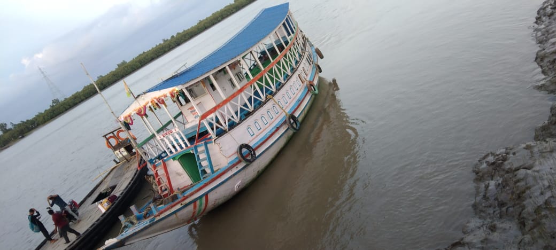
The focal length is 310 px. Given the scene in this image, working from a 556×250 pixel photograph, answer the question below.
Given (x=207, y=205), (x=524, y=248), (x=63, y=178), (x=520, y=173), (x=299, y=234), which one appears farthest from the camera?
(x=63, y=178)

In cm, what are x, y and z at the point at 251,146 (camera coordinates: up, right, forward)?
(-76, -93, 1107)

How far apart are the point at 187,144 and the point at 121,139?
1111 centimetres

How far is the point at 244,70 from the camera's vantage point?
56.6 ft

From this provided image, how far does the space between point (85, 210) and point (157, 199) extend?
7.15 m

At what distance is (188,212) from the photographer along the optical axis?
9375mm

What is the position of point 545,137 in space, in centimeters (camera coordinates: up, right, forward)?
(-28, 587, 690)

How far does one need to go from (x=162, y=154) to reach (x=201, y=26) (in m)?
68.4

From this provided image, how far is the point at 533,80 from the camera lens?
9.71m

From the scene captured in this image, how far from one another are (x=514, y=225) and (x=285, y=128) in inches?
332

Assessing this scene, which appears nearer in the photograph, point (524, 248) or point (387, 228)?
point (524, 248)

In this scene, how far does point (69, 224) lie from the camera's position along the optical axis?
13023 mm

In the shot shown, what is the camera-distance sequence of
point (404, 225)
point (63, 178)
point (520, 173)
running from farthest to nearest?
point (63, 178) > point (404, 225) > point (520, 173)

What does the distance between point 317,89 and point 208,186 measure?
8994 millimetres

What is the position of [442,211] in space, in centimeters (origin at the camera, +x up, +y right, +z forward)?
(-183, 350, 668)

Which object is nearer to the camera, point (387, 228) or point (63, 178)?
point (387, 228)

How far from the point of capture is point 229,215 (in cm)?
1030

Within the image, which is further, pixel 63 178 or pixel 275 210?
pixel 63 178

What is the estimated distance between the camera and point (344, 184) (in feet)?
30.8

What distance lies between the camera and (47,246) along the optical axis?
41.1 ft

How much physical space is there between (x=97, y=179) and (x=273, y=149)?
14.1m

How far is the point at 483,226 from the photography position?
18.6ft

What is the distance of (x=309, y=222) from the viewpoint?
848cm
